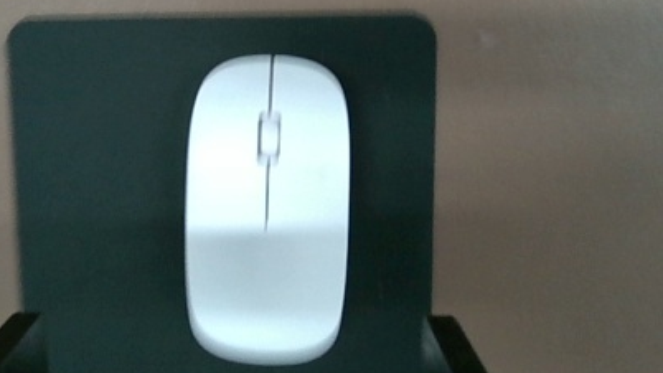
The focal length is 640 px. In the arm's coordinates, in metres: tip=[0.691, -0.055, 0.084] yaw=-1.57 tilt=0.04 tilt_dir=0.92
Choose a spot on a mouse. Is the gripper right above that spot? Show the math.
Mouse: pixel (269, 208)
Spot straight below the gripper: (252, 267)
Gap right in the image ~ 0.007 m
Gap up in the image ~ 0.022 m
Image right, in the arm's axes = (cos(yaw), sin(yaw)) = (cos(-1.57), sin(-1.57)) = (0.001, -1.000)
Image up, in the arm's axes = (-sin(yaw), cos(yaw)) = (1.000, 0.001)
Move = gap right * image right + gap up * image up = 0.007 * (0.001, -1.000) + 0.022 * (1.000, 0.001) = (0.022, -0.007) m
Target = tip + move = (0.691, -0.055) + (0.022, -0.007) = (0.713, -0.062) m
Distance to move = sqrt(0.022**2 + (-0.007)**2) = 0.023 m
Lined up (within 0.02 m)? 0.023 >= 0.02, so no
